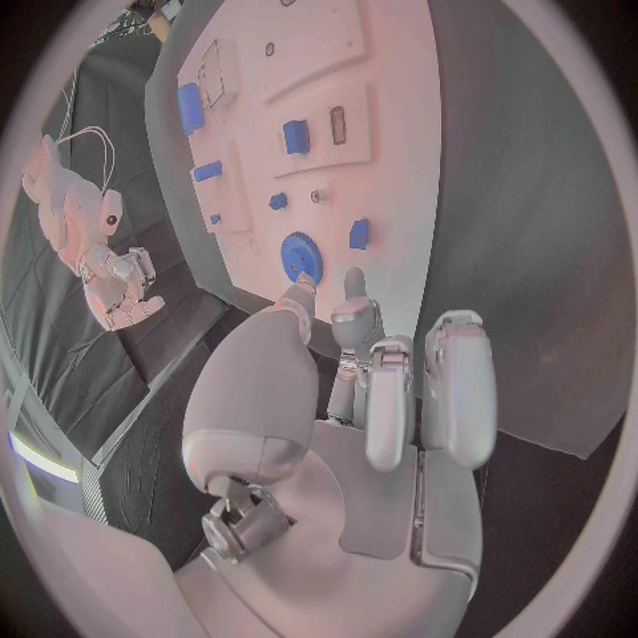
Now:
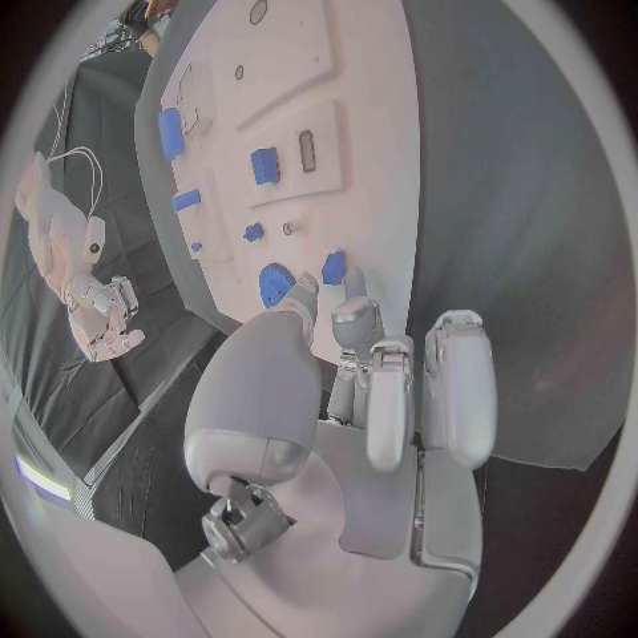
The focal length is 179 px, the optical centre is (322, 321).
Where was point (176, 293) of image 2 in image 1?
[186, 272]
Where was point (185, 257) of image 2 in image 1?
[199, 231]
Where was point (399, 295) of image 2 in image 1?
[419, 263]
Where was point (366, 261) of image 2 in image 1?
[389, 229]
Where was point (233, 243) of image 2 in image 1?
[254, 214]
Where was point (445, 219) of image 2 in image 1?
[463, 195]
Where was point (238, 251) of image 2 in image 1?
[259, 222]
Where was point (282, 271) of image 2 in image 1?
[305, 239]
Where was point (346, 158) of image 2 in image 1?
[374, 134]
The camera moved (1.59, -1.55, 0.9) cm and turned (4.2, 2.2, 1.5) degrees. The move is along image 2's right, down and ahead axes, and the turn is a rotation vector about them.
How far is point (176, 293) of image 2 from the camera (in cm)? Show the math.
Same point in image 1: (186, 272)
Lens distortion: too large to triangulate
Depth ~ 92.9 cm
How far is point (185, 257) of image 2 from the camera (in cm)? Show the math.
Same point in image 1: (199, 231)
Lens distortion: too large to triangulate
Depth ~ 36.5 cm
